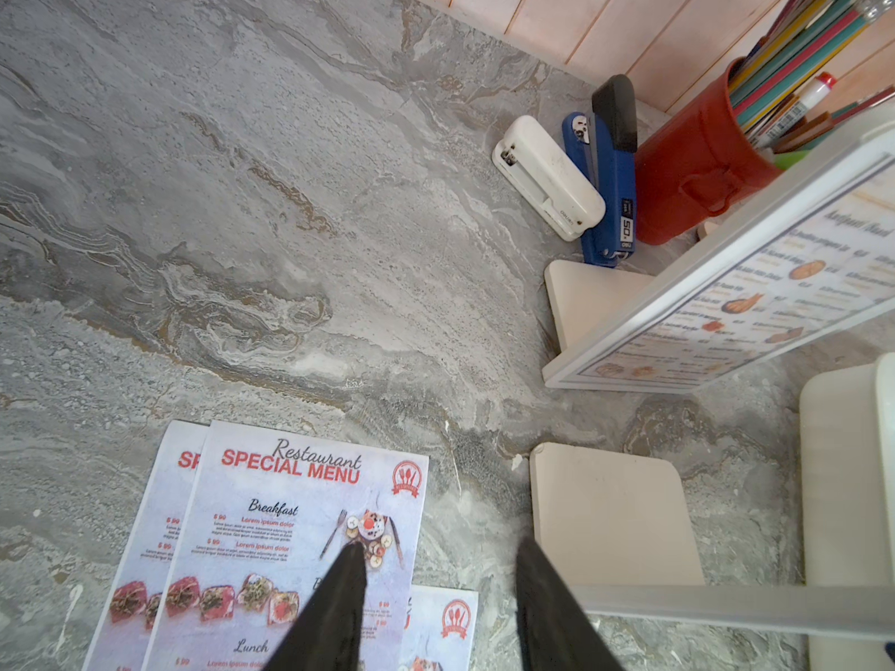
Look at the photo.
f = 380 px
Query: Which one's closer to my fingers, the white menu holder seen at (865, 229) or the red pencil cup?
Result: The white menu holder.
